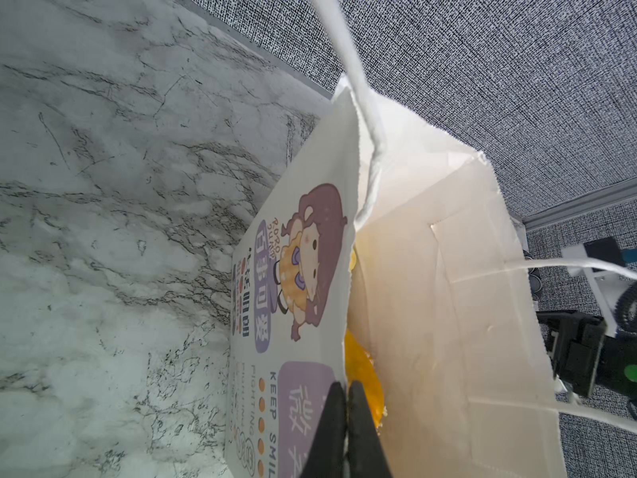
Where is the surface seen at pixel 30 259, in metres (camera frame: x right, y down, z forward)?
(-0.252, 0.017, 0.255)

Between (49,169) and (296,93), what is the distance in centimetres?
33.3

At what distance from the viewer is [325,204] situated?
0.319 feet

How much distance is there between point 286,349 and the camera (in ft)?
0.40

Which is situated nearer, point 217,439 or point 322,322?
point 322,322

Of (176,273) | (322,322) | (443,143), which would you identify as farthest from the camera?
(176,273)

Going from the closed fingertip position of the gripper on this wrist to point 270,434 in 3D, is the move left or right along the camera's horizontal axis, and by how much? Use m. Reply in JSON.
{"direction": "left", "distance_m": 0.032}

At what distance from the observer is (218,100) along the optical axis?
38.5 centimetres

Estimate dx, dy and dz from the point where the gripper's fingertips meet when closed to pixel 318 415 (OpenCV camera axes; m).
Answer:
(-0.007, 0.010, 0.007)

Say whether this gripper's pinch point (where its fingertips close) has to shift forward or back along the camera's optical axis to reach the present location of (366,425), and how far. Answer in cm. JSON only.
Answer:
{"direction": "back", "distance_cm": 2.2}

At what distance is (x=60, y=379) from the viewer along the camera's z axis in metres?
0.24

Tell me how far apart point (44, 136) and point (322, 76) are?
401 mm

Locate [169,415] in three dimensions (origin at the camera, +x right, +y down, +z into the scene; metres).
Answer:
(-0.144, 0.161, 0.268)

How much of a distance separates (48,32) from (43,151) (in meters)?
0.13

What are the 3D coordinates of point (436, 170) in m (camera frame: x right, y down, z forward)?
(0.081, -0.043, 0.174)

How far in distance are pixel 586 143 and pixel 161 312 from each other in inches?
33.44

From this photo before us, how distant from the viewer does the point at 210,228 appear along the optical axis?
1.094 feet

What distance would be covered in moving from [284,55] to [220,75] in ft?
0.48

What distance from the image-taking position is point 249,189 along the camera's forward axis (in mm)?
372

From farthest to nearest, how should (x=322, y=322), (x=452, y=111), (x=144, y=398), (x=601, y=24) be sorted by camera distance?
1. (x=452, y=111)
2. (x=601, y=24)
3. (x=144, y=398)
4. (x=322, y=322)

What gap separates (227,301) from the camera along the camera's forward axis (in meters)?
0.32

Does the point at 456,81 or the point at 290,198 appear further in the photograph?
the point at 456,81

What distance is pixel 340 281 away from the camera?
8.1 centimetres

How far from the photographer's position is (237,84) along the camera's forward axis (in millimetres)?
408

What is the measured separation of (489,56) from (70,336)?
664 mm

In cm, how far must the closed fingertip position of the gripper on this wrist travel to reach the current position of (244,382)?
13.1

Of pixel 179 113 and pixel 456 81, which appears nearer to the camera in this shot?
pixel 179 113
